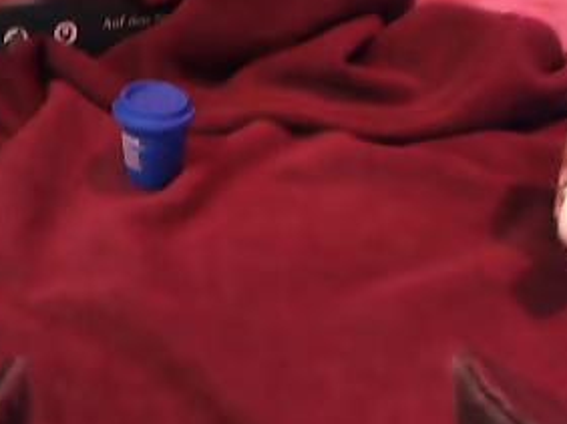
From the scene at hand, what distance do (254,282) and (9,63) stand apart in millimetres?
180

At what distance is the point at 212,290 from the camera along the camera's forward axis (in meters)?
0.350

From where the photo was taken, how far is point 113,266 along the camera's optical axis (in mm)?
352

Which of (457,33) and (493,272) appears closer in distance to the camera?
(493,272)

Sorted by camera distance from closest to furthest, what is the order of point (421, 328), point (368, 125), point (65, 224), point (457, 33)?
point (421, 328)
point (65, 224)
point (368, 125)
point (457, 33)

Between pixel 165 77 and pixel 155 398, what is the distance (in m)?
0.214

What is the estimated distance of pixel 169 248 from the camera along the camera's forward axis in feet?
1.208

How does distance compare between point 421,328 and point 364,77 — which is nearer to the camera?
point 421,328

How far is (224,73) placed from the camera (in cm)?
48.4

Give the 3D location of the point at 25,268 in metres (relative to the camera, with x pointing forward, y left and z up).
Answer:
(0.347, 0.101, -0.022)

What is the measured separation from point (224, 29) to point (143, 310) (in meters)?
0.189

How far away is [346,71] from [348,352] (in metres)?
0.184

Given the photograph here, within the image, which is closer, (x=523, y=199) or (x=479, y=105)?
(x=523, y=199)

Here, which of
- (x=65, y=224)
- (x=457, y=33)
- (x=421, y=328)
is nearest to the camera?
(x=421, y=328)

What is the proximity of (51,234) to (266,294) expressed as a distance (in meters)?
0.094

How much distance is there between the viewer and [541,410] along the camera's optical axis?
110 mm

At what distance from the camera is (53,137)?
0.417 meters

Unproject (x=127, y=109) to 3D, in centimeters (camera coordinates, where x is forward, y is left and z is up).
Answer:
(38.8, 6.8, 4.5)

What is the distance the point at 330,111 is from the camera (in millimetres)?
460

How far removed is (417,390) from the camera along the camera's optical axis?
318 millimetres

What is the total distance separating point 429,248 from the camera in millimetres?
387

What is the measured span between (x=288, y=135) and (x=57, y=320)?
17.1 centimetres

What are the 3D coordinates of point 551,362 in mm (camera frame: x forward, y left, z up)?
(340, -96, -54)
